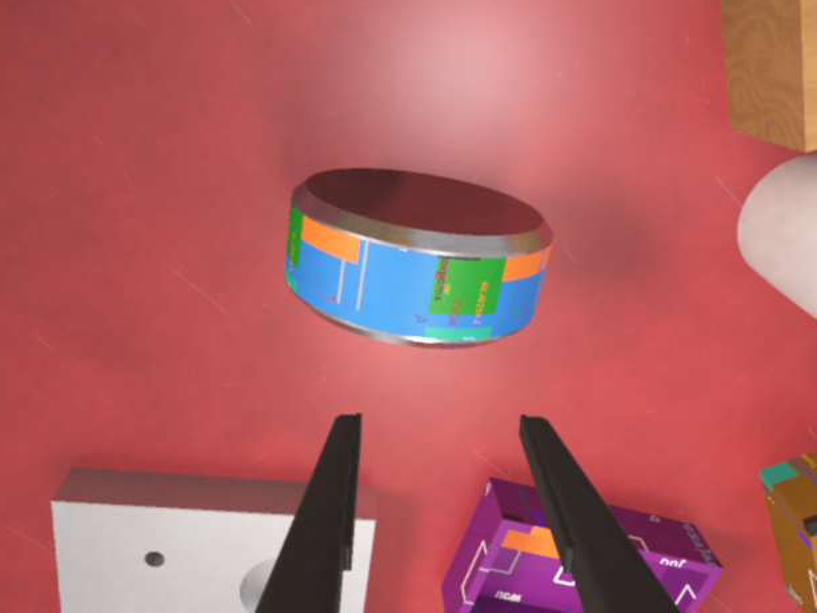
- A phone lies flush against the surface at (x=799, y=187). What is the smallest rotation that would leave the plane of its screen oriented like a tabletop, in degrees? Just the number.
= 86
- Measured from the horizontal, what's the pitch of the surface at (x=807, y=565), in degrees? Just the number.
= 90
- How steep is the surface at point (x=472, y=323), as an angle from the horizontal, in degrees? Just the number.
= 18
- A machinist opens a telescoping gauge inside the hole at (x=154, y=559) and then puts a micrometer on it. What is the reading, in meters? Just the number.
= 0.009
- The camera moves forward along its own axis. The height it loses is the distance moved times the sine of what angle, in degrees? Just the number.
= 66
